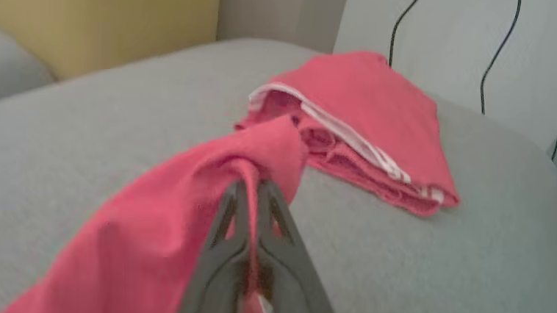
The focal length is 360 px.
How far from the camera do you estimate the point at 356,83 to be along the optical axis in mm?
363

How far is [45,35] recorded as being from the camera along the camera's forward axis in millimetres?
530

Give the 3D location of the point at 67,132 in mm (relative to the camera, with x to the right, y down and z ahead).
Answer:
(-164, -19, 267)

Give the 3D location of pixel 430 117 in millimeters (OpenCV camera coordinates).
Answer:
(154, -40, 374)

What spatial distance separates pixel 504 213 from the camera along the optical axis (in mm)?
319

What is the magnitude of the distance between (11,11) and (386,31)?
735mm

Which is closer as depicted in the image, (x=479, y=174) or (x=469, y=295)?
(x=469, y=295)

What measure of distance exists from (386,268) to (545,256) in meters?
0.157

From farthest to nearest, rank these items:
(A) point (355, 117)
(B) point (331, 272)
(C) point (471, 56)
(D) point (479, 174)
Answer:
(C) point (471, 56)
(D) point (479, 174)
(A) point (355, 117)
(B) point (331, 272)

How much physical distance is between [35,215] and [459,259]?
0.275 metres

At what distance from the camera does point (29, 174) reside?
0.221 m

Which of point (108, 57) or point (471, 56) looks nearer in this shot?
point (108, 57)

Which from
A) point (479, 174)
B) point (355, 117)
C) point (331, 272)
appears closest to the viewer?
point (331, 272)

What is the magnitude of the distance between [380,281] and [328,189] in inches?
3.06

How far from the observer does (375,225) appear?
25.6cm

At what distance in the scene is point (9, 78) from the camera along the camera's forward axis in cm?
45.5

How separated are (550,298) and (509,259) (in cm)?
3.4

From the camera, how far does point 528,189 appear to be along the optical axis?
36.4cm

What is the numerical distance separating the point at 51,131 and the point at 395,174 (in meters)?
0.266

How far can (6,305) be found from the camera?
0.493 feet

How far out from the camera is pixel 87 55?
526mm

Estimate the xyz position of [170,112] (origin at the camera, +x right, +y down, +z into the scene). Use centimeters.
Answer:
(-9.8, -4.1, 32.1)

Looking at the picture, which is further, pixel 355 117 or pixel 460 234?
pixel 355 117
